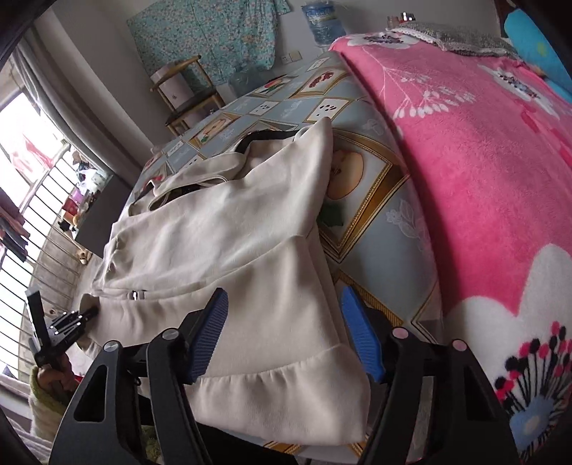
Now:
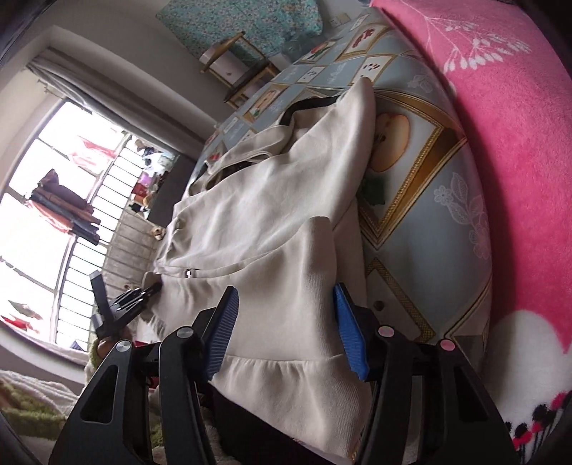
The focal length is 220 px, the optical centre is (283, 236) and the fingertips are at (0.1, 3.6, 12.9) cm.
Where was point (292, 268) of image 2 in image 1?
[267, 282]
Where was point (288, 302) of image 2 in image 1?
[266, 314]
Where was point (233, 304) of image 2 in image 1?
[222, 307]
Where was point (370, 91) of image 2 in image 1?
[330, 130]
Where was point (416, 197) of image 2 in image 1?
[371, 219]
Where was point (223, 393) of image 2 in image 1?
[198, 417]
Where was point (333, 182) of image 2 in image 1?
[296, 207]
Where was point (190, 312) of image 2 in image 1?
[138, 336]
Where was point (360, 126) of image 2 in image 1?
[321, 160]
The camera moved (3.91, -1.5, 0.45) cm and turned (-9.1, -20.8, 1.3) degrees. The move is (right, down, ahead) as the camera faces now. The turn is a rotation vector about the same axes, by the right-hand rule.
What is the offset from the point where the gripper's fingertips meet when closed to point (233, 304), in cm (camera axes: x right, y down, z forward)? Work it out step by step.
Same point in image 1: (222, 307)
Lens distortion: small
Corrected for the turn = (222, 307) rotated by (9.1, 20.8, -1.3) degrees = (305, 269)
Disparity in x = 305 - 233 = 72 px
Pixels from centre = 305 - 283 = 22 px
Depth = (focal length · move right - pixels from centre · move ahead) / disparity = (220 · 3.91 - 22 · 0.45) / 72 = (860.2 - 9.9) / 72 = 850.3 / 72 = 11.8 cm
Right of the camera ≈ -2.8 cm
Down from the camera ≈ 3.8 cm
From the fingertips = (right, down, depth) - fingertips = (-2.8, 3.8, 11.8) - (0.1, 3.6, 12.9) = (-2.9, 0.2, -1.1) cm
Would the fingertips close on that exact spot? maybe
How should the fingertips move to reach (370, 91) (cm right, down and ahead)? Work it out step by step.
Same point in image 1: (330, 130)
Lens distortion: too large to triangulate
Depth by eye ≈ 16.6 cm
Right of the camera ≈ 8.4 cm
Down from the camera ≈ -14.0 cm
From the fingertips = (right, down, depth) - fingertips = (8.4, -14.0, 16.6) - (0.1, 3.6, 12.9) = (8.3, -17.6, 3.7) cm
Would the fingertips close on that exact spot? no
